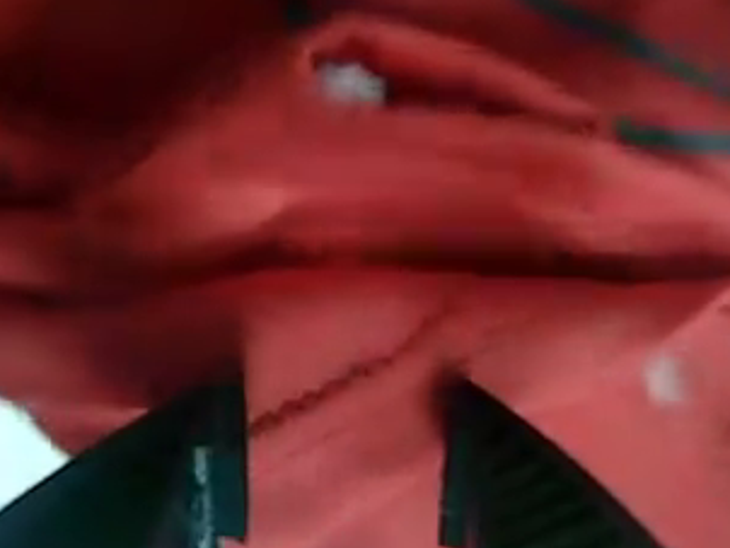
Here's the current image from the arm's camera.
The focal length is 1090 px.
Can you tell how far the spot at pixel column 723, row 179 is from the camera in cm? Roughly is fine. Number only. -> 13
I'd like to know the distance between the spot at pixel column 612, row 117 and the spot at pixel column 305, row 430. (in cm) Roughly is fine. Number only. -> 5
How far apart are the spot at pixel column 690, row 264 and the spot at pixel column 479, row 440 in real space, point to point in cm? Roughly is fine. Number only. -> 4
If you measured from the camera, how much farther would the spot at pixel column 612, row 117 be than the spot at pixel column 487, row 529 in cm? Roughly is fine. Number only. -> 2
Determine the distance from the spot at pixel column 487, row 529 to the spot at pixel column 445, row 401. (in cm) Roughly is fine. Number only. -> 3
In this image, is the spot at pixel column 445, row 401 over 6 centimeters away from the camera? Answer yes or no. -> yes
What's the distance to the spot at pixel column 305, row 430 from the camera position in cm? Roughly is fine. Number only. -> 14
